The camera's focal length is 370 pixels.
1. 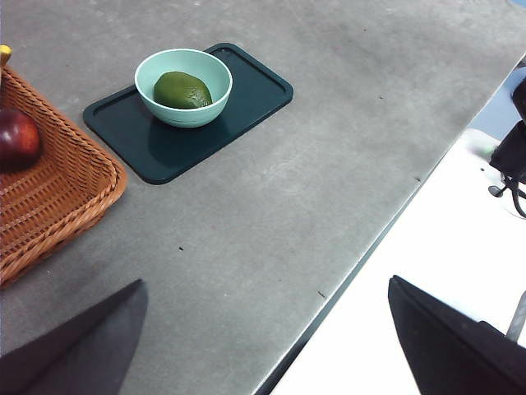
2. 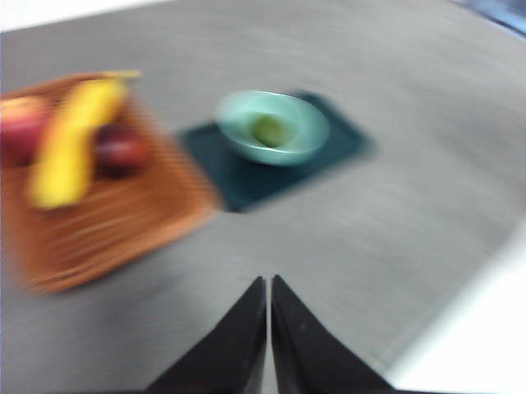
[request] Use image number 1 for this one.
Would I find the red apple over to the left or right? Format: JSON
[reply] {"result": "left"}
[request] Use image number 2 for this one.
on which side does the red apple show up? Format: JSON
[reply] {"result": "left"}
